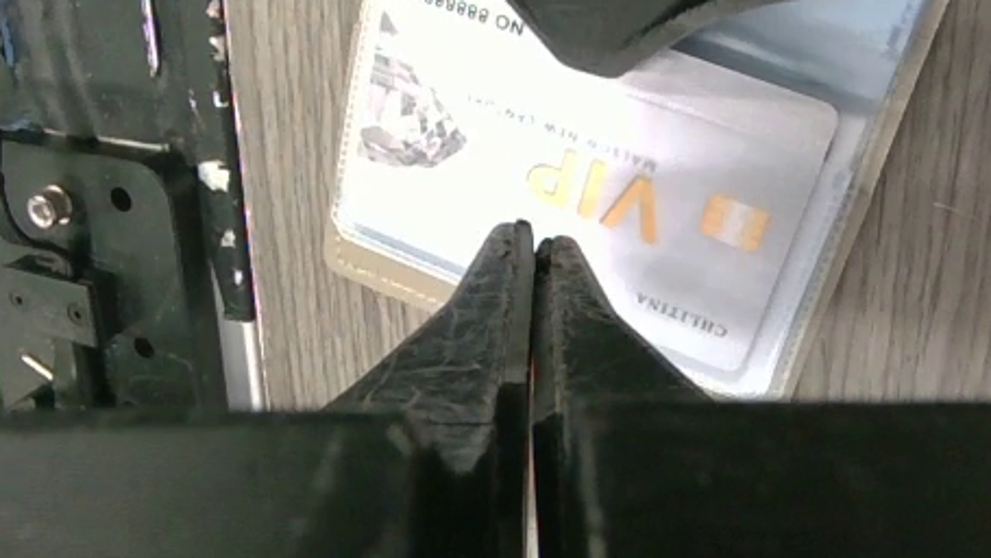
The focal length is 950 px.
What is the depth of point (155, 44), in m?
0.215
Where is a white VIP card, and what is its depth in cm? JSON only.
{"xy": [656, 162], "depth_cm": 17.0}
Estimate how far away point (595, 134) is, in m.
0.173
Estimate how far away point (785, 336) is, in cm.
17.4
